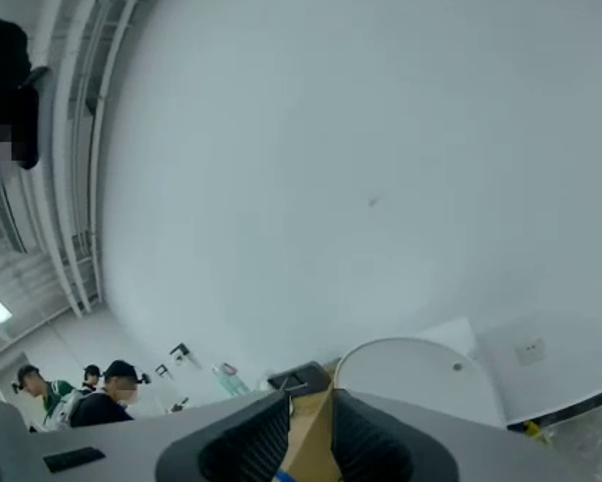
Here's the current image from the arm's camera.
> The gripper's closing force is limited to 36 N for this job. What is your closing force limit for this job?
36 N
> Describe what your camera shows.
A wide, tilted view shows dark gripper fingers in front of a large pale wall, with a rounded white object nearby, several people wearing caps at the lower left, and pipes overhead at the left.
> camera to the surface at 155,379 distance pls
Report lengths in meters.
2.41 m
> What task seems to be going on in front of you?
The gripper seems to be positioned over or around a tan, cardboard-like object, but the exact task isn't clear.
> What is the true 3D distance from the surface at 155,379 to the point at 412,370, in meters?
3.55 m
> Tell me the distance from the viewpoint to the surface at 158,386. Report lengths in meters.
2.36 m
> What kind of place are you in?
You are in an indoor room with a plain pale wall and exposed pipes along the ceiling.
